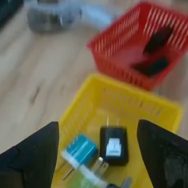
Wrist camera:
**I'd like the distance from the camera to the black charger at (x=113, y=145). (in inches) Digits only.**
8.5

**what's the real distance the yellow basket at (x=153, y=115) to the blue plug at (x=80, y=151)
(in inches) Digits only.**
3.8

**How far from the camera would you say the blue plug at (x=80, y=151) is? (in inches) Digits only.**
8.5

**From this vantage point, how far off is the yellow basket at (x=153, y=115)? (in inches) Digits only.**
9.4

